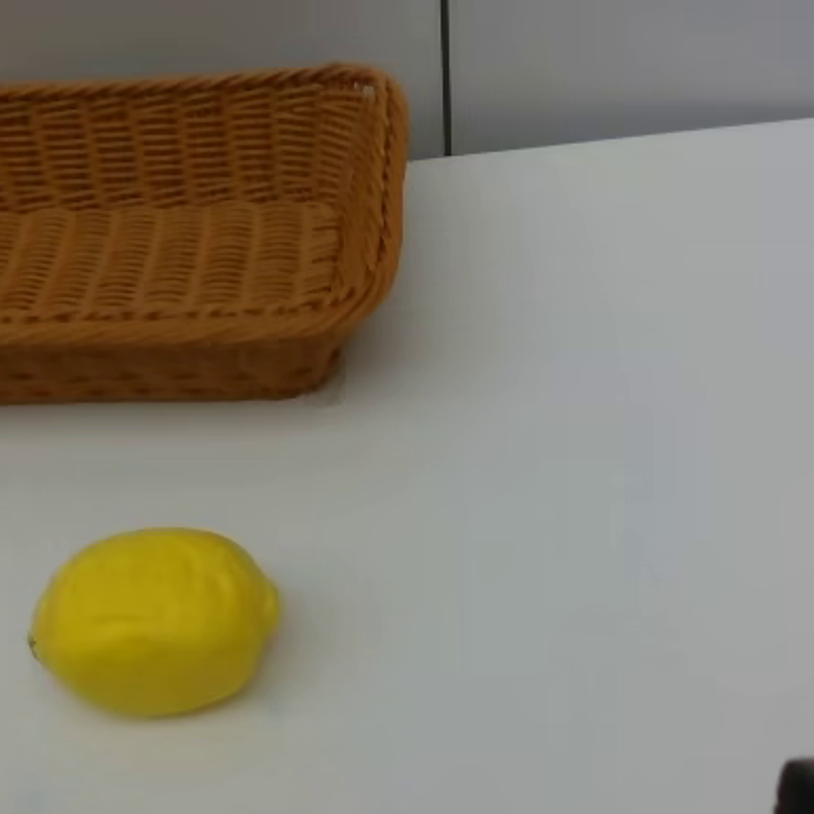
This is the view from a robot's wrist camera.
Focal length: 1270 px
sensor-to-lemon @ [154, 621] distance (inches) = 16.6
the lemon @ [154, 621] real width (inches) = 3.0
